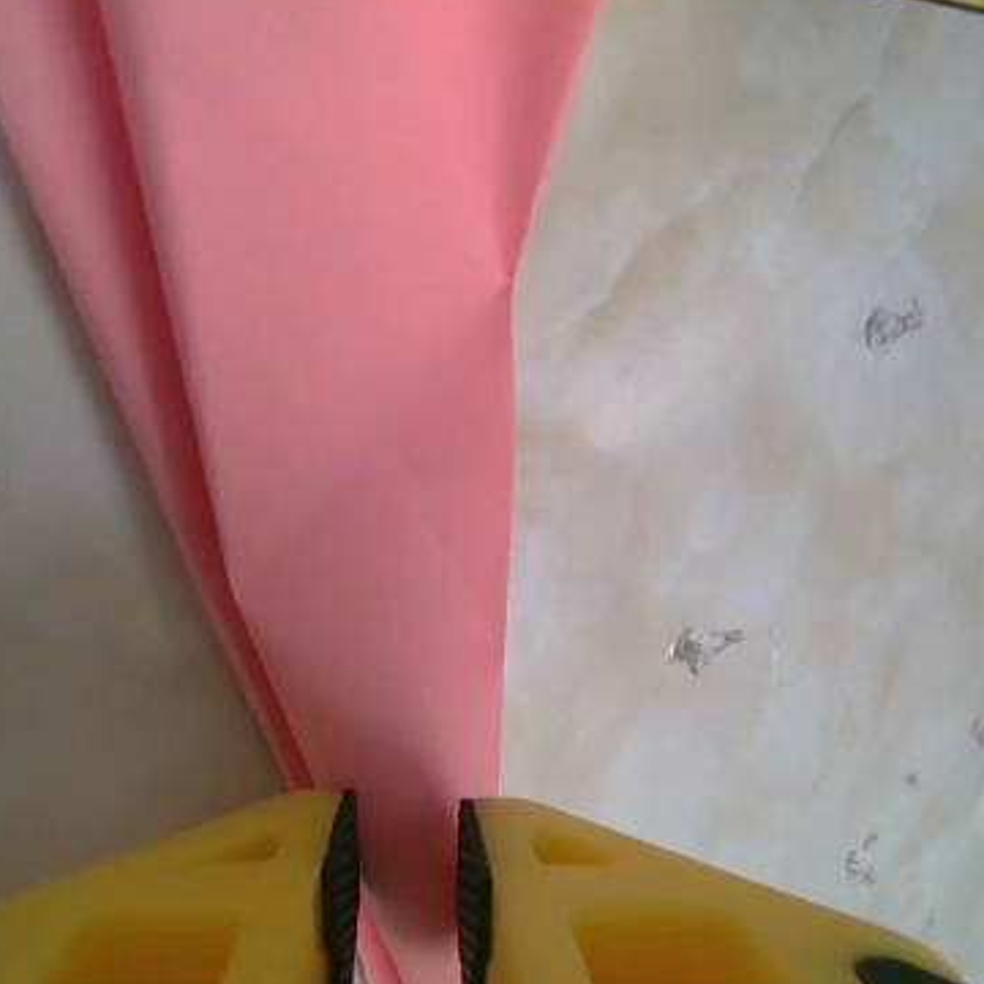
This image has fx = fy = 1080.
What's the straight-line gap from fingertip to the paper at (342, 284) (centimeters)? approx. 4.9 cm
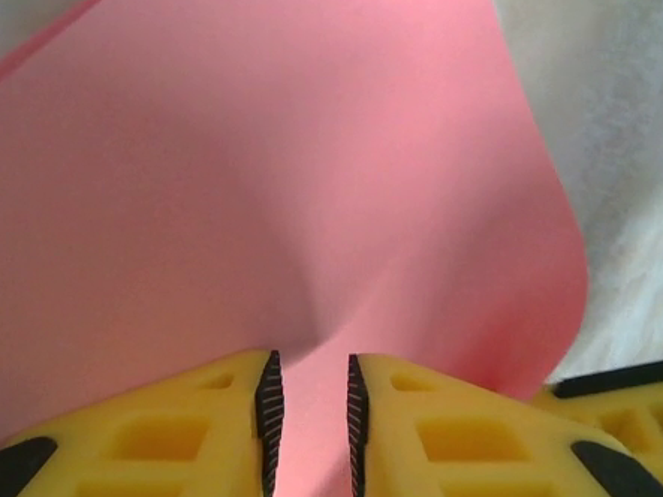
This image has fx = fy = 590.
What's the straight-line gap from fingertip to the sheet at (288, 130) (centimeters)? approx. 4.1 cm
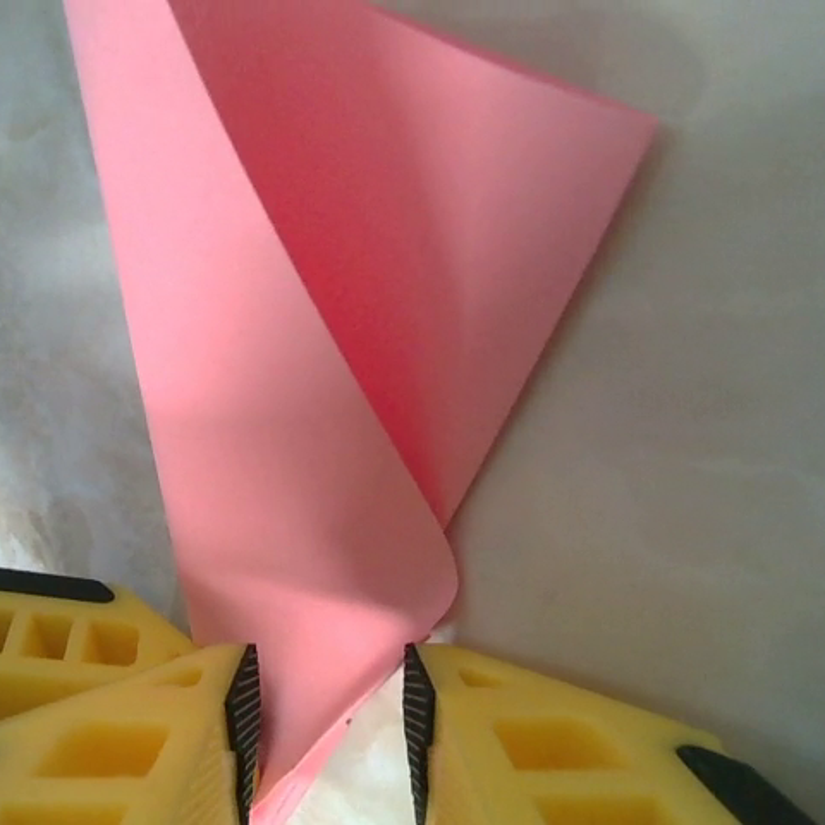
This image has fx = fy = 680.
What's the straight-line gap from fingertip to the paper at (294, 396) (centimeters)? approx. 3.9 cm
